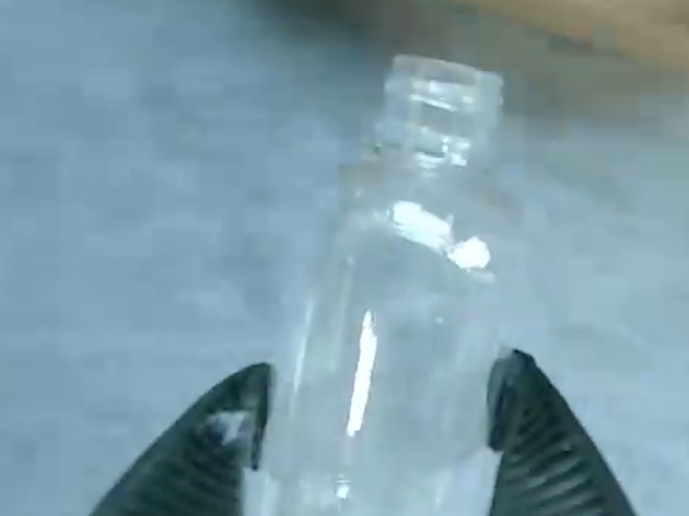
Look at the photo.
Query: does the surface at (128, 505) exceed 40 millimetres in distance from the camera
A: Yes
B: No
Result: A
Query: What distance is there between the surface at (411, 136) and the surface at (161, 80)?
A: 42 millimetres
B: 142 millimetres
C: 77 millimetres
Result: C
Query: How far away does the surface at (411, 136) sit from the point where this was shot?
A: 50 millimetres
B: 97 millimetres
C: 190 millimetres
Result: C
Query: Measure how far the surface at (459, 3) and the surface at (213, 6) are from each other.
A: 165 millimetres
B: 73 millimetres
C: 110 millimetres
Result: B
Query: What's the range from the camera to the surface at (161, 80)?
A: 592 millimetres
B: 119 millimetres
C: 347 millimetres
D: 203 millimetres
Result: D
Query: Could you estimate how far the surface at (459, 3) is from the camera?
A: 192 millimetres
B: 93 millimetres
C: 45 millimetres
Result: A
